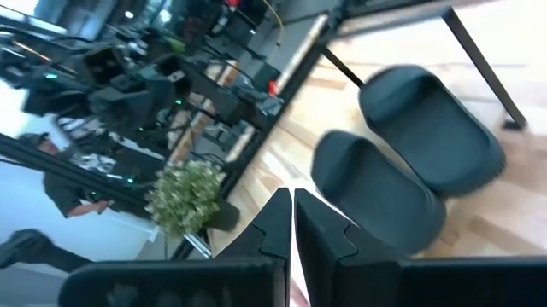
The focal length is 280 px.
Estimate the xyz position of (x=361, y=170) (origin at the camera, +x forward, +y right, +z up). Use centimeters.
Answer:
(35.7, 11.6, -2.3)

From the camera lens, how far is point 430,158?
0.940 ft

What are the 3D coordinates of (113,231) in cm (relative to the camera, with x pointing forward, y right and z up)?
(359.0, -206.2, -103.4)

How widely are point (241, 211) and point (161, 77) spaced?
1.479 feet

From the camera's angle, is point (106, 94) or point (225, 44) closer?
point (106, 94)

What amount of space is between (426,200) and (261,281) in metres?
0.27

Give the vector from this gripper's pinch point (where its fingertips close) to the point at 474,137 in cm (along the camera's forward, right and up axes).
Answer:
(15.4, 18.4, 3.3)

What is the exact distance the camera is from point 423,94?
0.32 metres

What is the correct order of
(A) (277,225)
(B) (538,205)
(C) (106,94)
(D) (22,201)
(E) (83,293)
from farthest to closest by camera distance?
(D) (22,201)
(C) (106,94)
(B) (538,205)
(A) (277,225)
(E) (83,293)

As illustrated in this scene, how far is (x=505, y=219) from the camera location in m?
0.27

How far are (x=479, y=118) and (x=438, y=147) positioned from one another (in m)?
0.06

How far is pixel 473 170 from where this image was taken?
0.827 feet

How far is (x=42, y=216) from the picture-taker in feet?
10.91

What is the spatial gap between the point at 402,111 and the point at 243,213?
0.48 m

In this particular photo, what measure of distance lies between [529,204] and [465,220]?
56 millimetres

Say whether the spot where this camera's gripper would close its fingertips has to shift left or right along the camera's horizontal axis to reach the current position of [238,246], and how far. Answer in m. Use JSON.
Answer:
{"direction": "left", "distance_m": 0.018}

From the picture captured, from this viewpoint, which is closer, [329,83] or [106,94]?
[106,94]

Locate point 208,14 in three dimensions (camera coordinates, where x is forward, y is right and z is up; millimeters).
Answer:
(4275, -968, 2144)

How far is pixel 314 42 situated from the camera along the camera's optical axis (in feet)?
2.71

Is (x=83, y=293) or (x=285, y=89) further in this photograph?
(x=285, y=89)

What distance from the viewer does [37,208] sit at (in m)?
3.30

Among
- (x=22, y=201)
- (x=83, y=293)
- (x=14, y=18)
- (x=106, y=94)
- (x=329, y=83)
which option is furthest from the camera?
(x=22, y=201)

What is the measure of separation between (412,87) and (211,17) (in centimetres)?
460.0

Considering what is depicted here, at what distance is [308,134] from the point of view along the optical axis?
640mm

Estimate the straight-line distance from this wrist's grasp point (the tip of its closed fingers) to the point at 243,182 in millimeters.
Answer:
685

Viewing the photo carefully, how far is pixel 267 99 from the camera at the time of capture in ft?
2.71

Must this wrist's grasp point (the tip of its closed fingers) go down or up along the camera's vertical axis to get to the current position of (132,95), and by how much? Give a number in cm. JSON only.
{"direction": "up", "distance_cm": 8.7}
